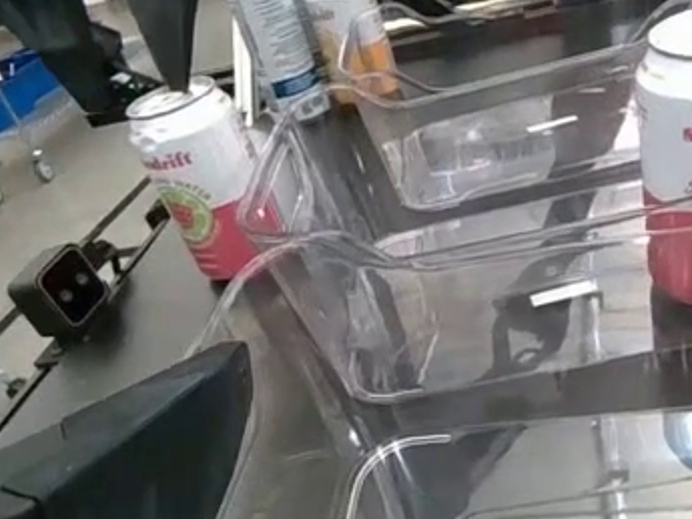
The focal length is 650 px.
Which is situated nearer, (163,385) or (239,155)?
(163,385)

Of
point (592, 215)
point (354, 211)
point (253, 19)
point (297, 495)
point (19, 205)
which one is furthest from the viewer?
point (19, 205)

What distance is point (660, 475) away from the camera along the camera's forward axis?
23.3 centimetres

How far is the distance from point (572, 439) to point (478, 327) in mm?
86

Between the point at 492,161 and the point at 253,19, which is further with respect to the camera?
the point at 253,19

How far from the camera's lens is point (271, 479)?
0.30 meters

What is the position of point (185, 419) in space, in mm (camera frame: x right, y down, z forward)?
(-20, 21, 86)

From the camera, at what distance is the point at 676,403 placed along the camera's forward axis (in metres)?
0.25

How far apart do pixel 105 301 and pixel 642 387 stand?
35.7 centimetres

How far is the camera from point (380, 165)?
51.7 centimetres

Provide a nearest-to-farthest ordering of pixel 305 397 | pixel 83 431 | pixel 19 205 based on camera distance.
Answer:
pixel 83 431
pixel 305 397
pixel 19 205

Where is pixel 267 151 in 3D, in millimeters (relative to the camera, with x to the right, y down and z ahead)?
(-38, -54, 328)

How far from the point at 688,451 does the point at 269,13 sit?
490 mm

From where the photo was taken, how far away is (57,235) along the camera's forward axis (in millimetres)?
2508

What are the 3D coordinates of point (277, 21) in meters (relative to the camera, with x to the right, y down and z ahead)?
(-0.059, -0.211, 0.582)

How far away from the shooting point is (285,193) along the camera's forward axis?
0.34 meters

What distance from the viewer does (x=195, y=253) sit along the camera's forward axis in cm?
43.7

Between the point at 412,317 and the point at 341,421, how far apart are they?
0.227ft

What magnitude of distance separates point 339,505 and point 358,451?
27mm

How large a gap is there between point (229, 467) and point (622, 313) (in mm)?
255

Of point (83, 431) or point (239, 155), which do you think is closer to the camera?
point (83, 431)

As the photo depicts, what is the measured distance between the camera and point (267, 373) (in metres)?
0.36

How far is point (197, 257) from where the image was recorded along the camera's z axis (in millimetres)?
437
